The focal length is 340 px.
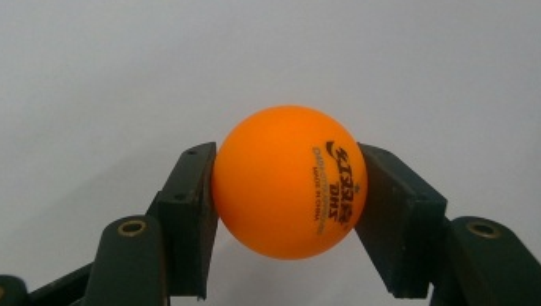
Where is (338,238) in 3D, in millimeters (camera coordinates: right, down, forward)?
(17, 22, 89)

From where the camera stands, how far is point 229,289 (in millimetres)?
136

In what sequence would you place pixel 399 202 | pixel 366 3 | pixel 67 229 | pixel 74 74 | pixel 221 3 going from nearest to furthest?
pixel 399 202
pixel 67 229
pixel 74 74
pixel 221 3
pixel 366 3

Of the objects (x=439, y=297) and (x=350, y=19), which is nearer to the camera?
(x=439, y=297)

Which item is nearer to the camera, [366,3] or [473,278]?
[473,278]

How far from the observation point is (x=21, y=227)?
0.132 meters

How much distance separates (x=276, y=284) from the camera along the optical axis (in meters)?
0.140

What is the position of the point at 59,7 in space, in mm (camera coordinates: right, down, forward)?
(-120, -82, 188)

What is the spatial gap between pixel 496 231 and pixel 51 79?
0.190 m

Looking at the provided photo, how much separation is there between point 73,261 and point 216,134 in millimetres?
83

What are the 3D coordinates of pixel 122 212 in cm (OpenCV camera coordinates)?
(-6.4, 2.5, 14.2)

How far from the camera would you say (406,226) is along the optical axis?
77 millimetres

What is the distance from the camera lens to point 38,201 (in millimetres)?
138

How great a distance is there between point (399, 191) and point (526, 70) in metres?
0.211

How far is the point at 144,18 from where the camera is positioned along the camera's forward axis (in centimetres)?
19.6

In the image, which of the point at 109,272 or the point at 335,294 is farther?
the point at 335,294

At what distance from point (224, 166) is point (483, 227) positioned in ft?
0.198

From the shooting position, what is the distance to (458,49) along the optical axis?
229 millimetres

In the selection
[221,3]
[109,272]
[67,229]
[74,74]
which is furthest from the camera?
[221,3]

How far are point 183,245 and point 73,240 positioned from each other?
3.33 inches

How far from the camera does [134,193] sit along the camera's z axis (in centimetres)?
14.7

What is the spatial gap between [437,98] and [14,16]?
0.242 metres

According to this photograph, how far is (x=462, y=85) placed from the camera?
21.5cm
